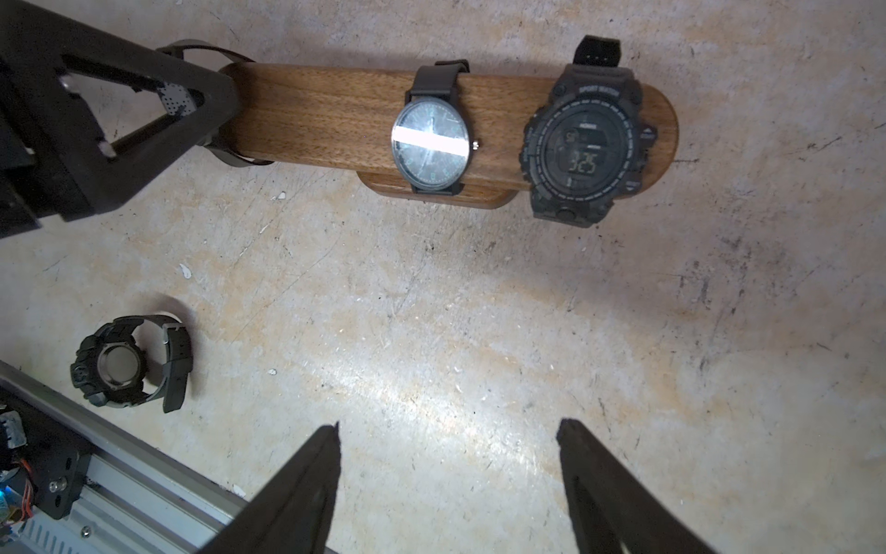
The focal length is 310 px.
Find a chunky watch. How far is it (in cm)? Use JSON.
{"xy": [589, 139], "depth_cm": 13.1}
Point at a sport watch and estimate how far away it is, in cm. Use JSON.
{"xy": [109, 370], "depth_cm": 25.7}
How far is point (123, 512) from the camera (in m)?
0.289
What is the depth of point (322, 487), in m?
0.084
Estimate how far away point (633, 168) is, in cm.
13.1
